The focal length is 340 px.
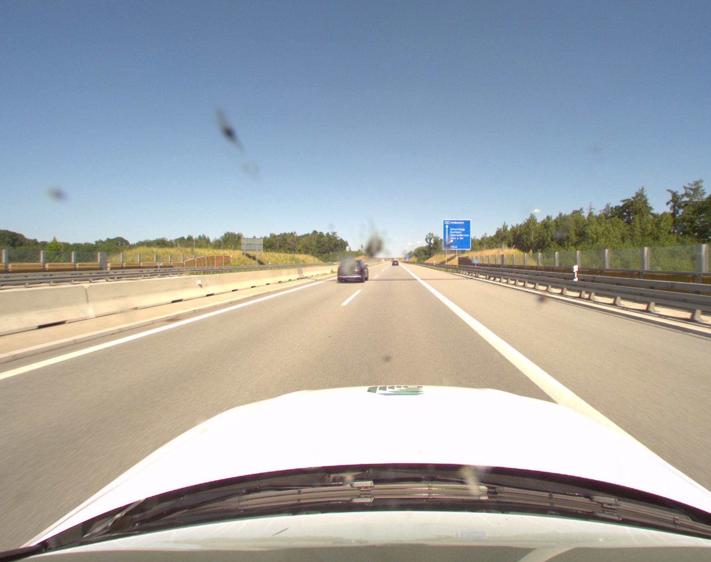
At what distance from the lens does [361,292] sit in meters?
16.2

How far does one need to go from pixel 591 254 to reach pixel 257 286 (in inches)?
2669

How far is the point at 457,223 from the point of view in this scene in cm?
6186

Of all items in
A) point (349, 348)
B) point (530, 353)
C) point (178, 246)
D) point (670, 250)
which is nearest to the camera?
point (530, 353)

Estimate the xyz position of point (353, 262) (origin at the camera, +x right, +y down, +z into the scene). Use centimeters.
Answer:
(-6, -115, 2074)

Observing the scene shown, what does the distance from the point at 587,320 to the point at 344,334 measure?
5847mm

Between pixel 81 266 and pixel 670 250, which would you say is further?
pixel 670 250

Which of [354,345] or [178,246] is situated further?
[178,246]

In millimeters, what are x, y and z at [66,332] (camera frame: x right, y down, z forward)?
(-5733, 980, 7543)

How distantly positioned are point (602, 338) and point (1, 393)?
29.0 ft

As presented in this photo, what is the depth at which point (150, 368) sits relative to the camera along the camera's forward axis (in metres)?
5.28

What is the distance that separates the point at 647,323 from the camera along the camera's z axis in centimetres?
712

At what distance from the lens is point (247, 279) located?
1762cm

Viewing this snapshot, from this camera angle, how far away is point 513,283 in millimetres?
18031

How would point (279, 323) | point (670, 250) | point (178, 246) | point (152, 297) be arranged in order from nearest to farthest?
point (279, 323), point (152, 297), point (178, 246), point (670, 250)

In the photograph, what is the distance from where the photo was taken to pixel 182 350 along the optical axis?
6.43 meters

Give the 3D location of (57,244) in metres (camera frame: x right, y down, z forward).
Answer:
(-28.62, -3.69, 35.98)

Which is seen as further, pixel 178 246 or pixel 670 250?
pixel 670 250

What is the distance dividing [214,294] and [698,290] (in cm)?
1516

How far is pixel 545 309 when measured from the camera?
9.40 metres

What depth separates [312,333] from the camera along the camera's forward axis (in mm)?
7286

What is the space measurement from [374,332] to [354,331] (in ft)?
1.48

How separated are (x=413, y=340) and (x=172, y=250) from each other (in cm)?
4538
